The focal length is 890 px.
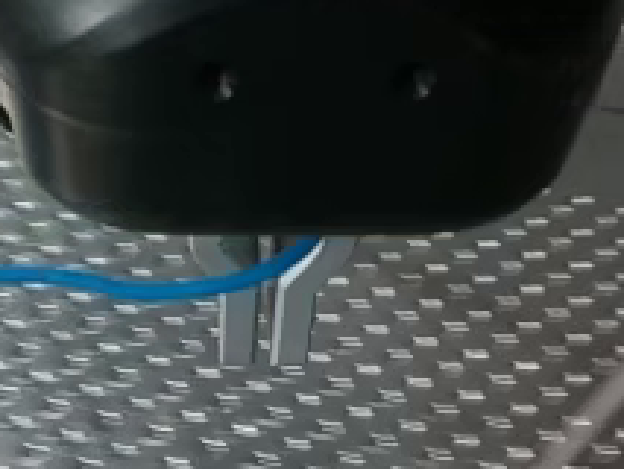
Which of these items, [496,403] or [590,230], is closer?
[496,403]

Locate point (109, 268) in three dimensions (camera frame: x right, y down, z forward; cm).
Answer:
(-8.2, 1.3, 35.6)

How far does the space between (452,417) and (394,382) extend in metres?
0.025

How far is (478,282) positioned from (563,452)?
0.079 metres

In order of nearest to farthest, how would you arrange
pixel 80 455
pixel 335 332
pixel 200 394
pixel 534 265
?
1. pixel 80 455
2. pixel 200 394
3. pixel 335 332
4. pixel 534 265

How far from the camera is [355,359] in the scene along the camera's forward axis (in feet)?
1.138

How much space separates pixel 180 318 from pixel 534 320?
0.143 metres

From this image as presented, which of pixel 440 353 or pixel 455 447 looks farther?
pixel 440 353

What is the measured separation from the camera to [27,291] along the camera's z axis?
0.343 meters

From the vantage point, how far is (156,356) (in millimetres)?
333

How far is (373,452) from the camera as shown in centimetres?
32.1

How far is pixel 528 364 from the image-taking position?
14.12 inches

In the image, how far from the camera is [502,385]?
35.1cm

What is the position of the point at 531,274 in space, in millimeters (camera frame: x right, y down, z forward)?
(92, 17, 391)

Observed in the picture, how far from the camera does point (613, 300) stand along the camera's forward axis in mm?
387

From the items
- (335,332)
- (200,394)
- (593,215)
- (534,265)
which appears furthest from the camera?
(593,215)

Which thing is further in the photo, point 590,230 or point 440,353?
point 590,230

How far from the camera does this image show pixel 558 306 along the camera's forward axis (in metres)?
0.381

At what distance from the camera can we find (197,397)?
324 mm

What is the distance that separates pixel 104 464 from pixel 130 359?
4.5cm

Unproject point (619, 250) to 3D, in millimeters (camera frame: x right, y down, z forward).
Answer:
(132, 8, 409)

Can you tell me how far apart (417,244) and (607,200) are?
3.97 inches

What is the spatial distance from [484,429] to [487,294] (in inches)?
2.54
